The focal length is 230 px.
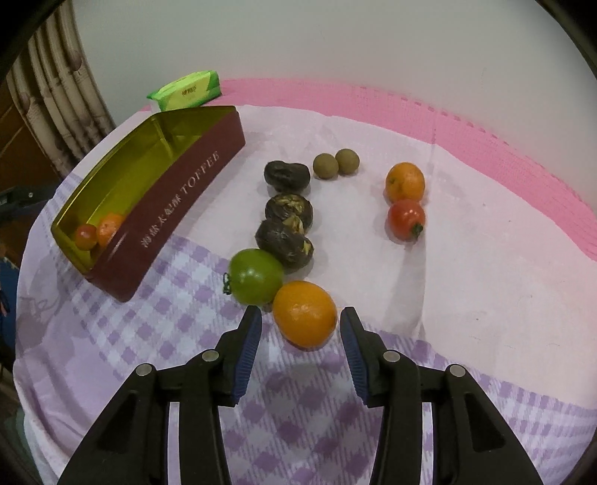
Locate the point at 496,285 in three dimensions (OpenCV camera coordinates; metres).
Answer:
(0.170, 0.030, 0.143)

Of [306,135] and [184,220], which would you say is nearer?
[184,220]

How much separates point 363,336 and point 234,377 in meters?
0.056

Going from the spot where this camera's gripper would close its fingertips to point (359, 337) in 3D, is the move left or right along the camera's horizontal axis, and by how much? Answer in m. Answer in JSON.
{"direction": "right", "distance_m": 0.025}

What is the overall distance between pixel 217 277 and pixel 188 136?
24.8 centimetres

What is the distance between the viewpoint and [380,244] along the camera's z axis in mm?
172

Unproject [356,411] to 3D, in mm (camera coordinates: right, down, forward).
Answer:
(35, 96, 112)

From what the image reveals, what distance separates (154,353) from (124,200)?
0.206 meters

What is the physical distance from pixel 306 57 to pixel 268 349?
48.3cm

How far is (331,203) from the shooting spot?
0.197 meters

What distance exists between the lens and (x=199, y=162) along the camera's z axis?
0.642 feet

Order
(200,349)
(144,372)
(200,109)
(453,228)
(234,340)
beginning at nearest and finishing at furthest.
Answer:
(144,372), (234,340), (200,349), (453,228), (200,109)

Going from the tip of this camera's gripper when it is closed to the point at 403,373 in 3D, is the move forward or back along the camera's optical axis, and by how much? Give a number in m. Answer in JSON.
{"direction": "back", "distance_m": 0.064}

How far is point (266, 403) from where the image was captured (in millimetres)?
118

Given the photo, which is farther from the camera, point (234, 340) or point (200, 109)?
point (200, 109)

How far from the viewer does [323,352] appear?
0.440ft

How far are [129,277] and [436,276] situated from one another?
24.6 cm

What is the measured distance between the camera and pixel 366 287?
15.5 centimetres

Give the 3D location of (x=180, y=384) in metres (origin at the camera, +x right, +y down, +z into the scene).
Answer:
(-0.043, 0.048, 0.066)

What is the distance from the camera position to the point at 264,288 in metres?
0.130

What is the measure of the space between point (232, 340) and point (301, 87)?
43.2cm

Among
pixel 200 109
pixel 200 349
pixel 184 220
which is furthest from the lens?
pixel 200 109

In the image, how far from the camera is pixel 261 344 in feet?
0.454

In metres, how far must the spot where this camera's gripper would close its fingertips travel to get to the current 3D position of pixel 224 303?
0.059

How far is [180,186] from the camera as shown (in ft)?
0.601

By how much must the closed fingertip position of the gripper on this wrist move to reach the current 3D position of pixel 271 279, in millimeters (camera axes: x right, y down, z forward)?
(-17, -20, 2)

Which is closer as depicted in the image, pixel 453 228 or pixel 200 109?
pixel 453 228
